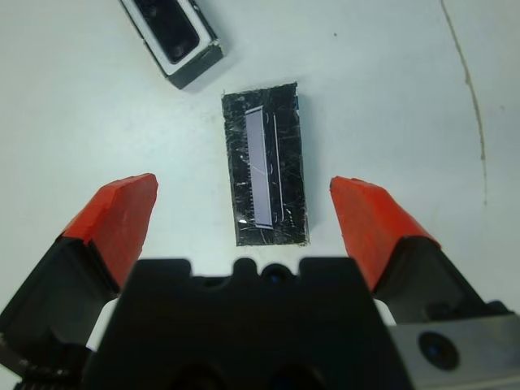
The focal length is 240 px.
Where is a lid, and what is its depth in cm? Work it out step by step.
Location: (264, 174)
Edge pixels: (258, 89), (273, 244)
Span in pixels = √((273 - 258)² + (244 - 89)²) = 156 px
Real span ≈ 10.8 cm
Distance from the camera = focal length × real span / span in pixels = 240 × 10.8 / 156 = 16.6 cm
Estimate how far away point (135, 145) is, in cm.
21.7
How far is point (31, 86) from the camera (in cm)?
23.6
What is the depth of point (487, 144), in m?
0.161
